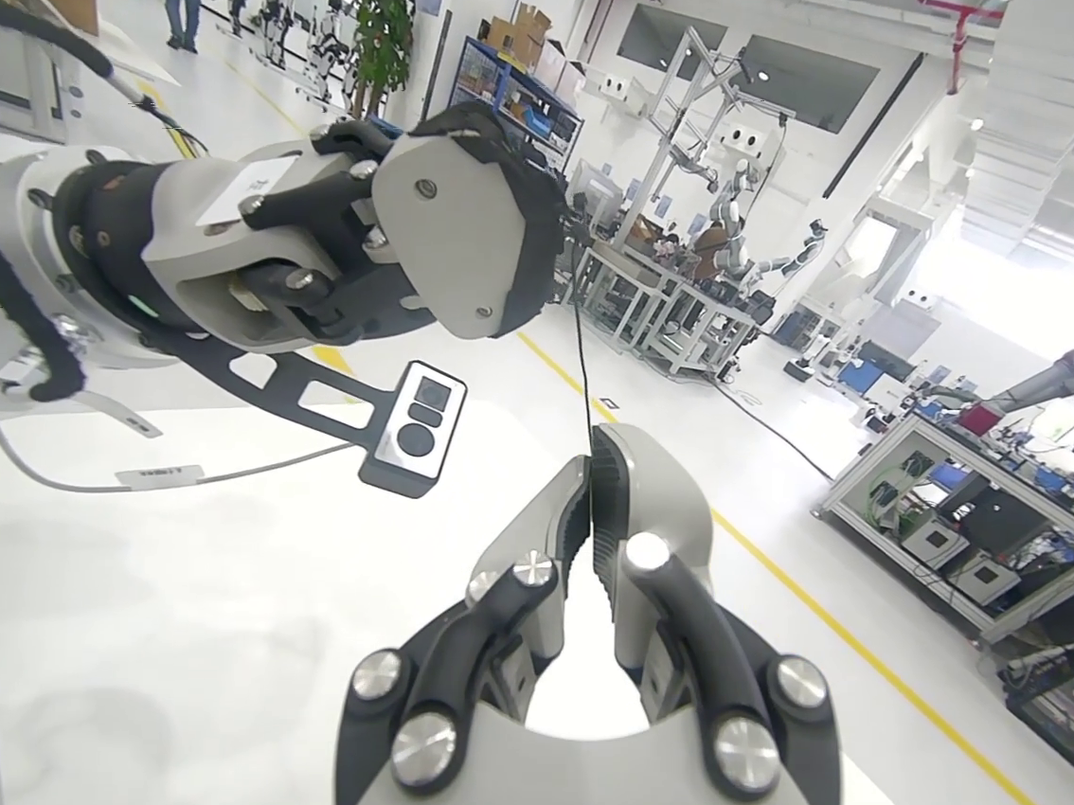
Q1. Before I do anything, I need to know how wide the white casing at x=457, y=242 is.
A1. 3.8 cm

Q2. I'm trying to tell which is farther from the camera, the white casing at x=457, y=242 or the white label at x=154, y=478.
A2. The white label is further away.

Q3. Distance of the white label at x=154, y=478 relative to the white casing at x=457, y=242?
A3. Roughly 20.4 cm in a straight line.

